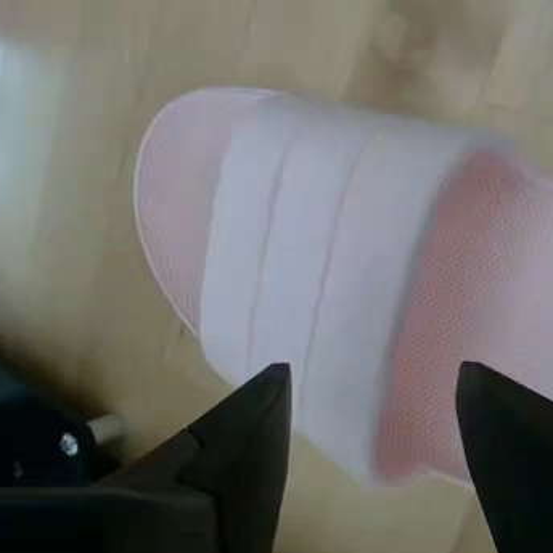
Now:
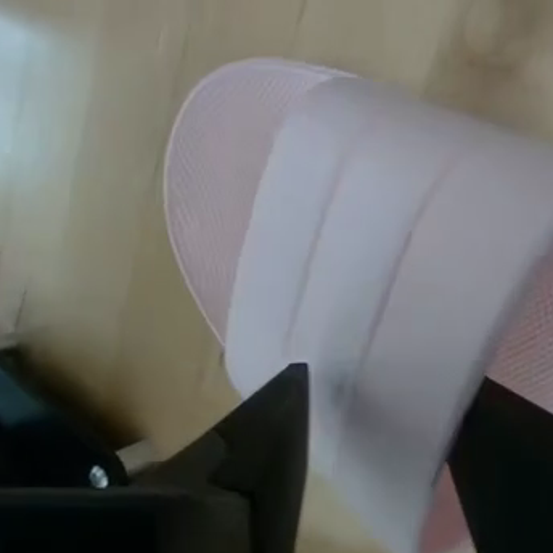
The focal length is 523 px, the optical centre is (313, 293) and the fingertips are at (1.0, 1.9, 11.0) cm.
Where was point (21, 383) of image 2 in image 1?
out of view
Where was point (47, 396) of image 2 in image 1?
[20, 377]
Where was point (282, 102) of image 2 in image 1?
[232, 118]
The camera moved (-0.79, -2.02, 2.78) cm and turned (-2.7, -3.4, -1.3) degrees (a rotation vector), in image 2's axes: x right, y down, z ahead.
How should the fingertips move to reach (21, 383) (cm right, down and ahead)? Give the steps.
Same point in image 1: out of view, so can't triangulate
Depth ≈ 23.6 cm
Right of the camera = (x - centre x) × depth / focal length = (21 - 313) × 23.6 / 523 = -13.2 cm
Down from the camera = (y - centre y) × depth / focal length = (383 - 293) × 23.6 / 523 = 4.1 cm
Offset = (right, down, depth) - fingertips = (-13.2, 4.1, 23.6) - (1.0, 1.9, 11.0) = (-14.2, 2.2, 12.6) cm
Would closing now pinch that exact spot? no
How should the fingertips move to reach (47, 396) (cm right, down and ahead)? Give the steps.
Same point in image 1: (20, 377)
Lens distortion: small
Without the rotation = (20, 377) rotated by (2.7, 3.4, 1.3) degrees = (60, 344)
Disparity in y = 344 - 396 = -52 px
Pixels from centre = 344 - 293 = 51 px
Depth = (focal length × move down - pixels from centre × move ahead) / disparity = (523 × (-2.02) - 51 × 2.78) / (-52) = (-1056.46 - 141.78) / (-52) = -1198.24 / (-52) = 23.0 cm
Right of the camera ≈ -11.8 cm
Down from the camera ≈ 4.6 cm
Offset = (right, down, depth) - fingertips = (-11.8, 4.6, 23.0) - (1.0, 1.9, 11.0) = (-12.8, 2.7, 12.0) cm
Would closing now pinch that exact spot? no
